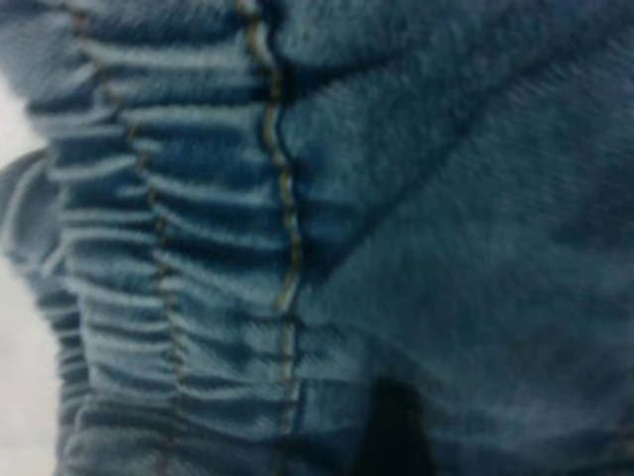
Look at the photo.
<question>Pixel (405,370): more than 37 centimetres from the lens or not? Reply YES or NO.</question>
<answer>NO.</answer>
